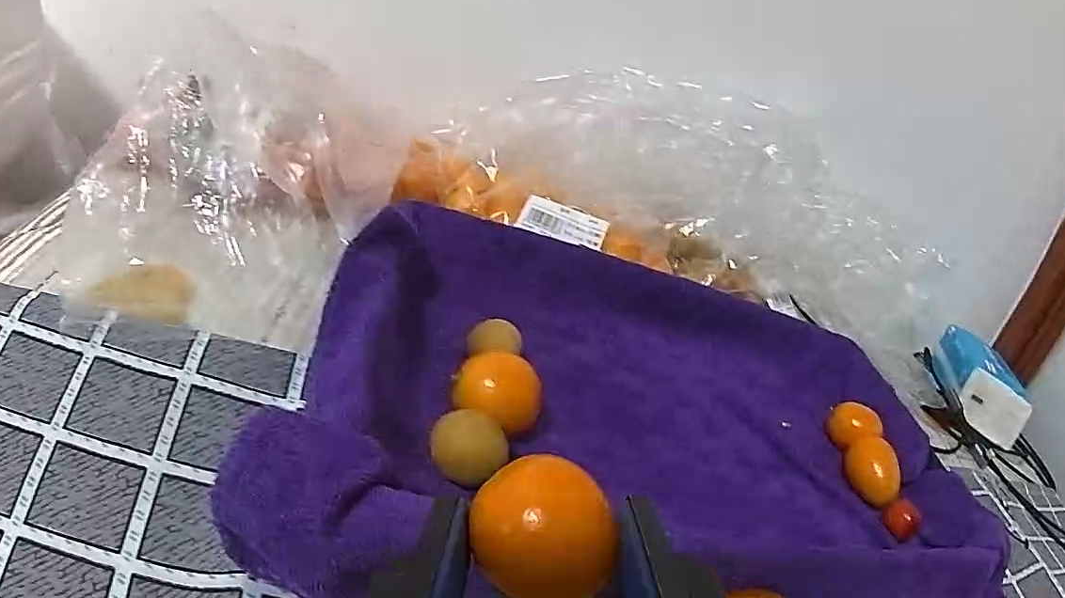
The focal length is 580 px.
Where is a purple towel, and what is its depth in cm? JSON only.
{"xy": [694, 400], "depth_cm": 30.2}
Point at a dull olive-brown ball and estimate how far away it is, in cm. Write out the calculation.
Position in the image: (469, 447)
Opposite edges: (438, 469), (496, 422)
Size in the image = √((496 - 438)² + (469 - 422)²) = 75 px
Real size ≈ 2.5 cm
Depth = focal length × real size / size in the image = 580 × 2.5 / 75 = 19.3 cm
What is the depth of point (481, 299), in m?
0.300
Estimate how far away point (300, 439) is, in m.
0.136
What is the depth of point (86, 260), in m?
0.199
